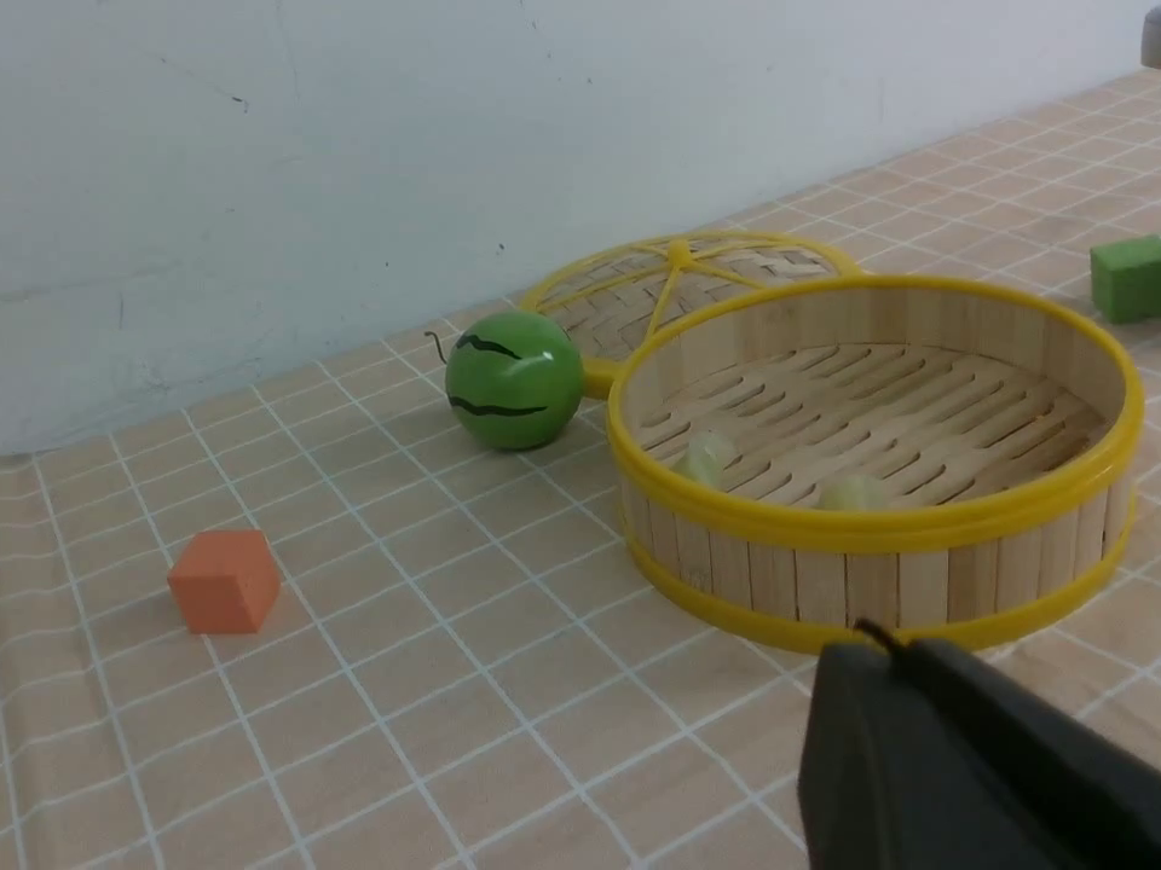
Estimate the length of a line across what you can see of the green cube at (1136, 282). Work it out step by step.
Real size ~ 4.5 cm
Endpoints: (1129, 239), (1142, 319)
Size in pixels = sqrt((1142 - 1129)**2 + (319 - 239)**2) = 81 px
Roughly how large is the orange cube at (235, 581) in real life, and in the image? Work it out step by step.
Real size ~ 5.1 cm
Endpoints: (168, 581), (278, 581)
Size in pixels = 278 - 168 = 110 px
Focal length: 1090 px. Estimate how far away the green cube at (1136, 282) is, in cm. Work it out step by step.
Distance = focal length * real size / size in pixels = 1090 * 4.5 / 81 = 60.6 cm
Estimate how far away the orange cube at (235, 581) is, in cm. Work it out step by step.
Distance = focal length * real size / size in pixels = 1090 * 5.1 / 110 = 50.5 cm
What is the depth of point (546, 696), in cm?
44.1
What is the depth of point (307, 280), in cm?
74.8
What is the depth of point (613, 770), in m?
0.402
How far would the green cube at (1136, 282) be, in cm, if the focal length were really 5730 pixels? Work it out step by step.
Distance = focal length * real size / size in pixels = 5730 * 4.5 / 81 = 318.3 cm
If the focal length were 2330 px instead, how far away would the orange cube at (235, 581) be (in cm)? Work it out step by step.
Distance = focal length * real size / size in pixels = 2330 * 5.1 / 110 = 108.0 cm
